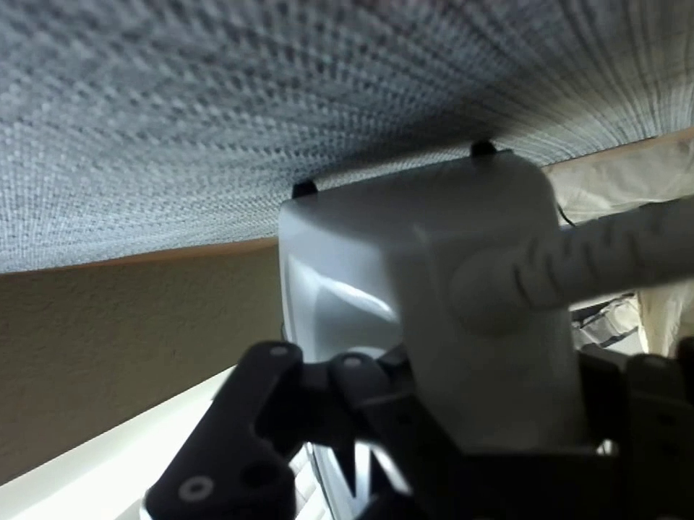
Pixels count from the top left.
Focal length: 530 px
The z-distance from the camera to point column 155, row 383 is 47.4 cm.
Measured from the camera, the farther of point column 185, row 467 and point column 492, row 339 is point column 492, row 339.
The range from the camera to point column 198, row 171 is 13.5 cm.
